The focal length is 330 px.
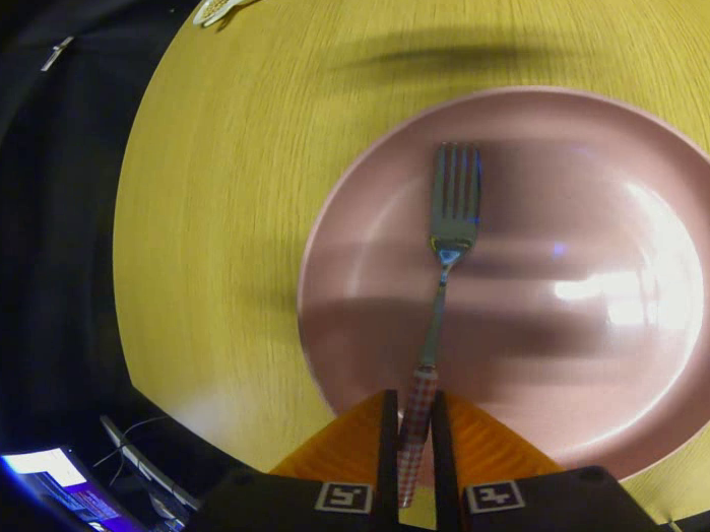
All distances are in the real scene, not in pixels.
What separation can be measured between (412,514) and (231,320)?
211mm

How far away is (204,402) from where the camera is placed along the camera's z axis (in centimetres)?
26.7

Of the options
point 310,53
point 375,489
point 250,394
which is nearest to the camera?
point 375,489

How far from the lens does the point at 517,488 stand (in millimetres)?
57

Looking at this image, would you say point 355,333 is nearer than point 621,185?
No

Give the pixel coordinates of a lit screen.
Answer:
(63, 484)

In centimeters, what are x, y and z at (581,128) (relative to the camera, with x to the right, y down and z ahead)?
(9.2, -6.8, 10.5)

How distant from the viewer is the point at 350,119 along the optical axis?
177 millimetres

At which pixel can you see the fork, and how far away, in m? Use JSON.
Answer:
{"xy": [445, 271], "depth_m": 0.140}

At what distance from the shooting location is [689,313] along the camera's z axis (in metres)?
0.088

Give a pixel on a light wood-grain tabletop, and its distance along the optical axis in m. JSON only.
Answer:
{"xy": [236, 185], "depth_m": 0.224}

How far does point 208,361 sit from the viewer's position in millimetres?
254

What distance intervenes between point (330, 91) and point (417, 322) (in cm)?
16.7

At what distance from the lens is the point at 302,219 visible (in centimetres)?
19.5

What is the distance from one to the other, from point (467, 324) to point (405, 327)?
0.099 ft

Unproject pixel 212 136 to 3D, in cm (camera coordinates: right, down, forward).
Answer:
(-12.3, -12.1, 24.1)

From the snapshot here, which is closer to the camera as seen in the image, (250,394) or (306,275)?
(306,275)

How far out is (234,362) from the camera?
0.236 metres

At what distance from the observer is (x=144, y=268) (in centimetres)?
30.2

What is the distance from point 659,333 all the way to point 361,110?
0.205 metres
